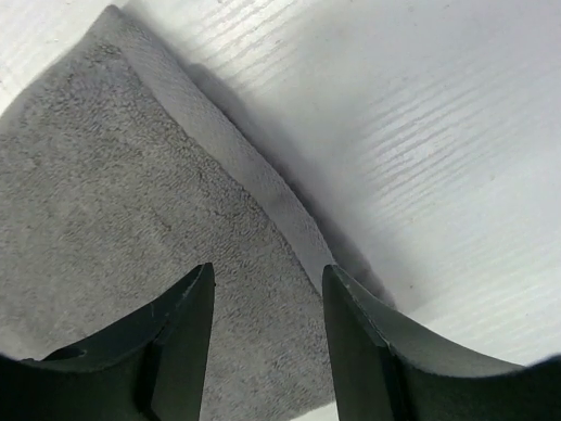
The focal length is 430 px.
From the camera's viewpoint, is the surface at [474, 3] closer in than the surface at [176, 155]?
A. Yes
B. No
A. Yes
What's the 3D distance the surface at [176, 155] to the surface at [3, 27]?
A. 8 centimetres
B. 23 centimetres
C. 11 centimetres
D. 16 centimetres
A. 8 centimetres
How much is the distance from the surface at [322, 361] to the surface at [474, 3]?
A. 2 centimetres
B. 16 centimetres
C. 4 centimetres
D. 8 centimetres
B. 16 centimetres
